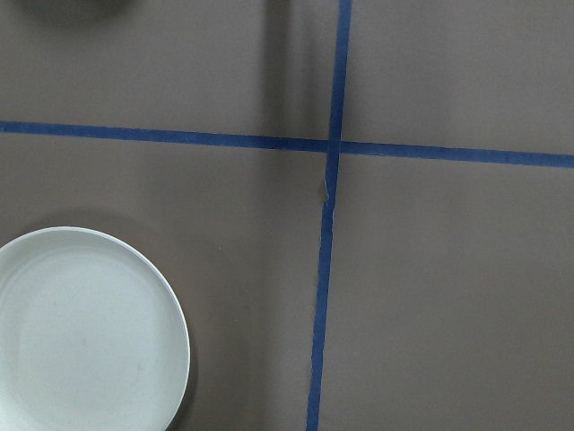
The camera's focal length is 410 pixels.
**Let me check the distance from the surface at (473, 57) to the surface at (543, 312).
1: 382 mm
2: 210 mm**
2

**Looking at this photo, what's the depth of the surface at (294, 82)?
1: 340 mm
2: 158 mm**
1

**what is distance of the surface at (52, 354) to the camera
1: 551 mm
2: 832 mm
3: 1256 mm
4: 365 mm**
4

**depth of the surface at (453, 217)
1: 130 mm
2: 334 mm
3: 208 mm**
2

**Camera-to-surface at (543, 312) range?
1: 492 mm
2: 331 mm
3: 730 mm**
2

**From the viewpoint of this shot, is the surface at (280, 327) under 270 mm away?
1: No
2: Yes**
1

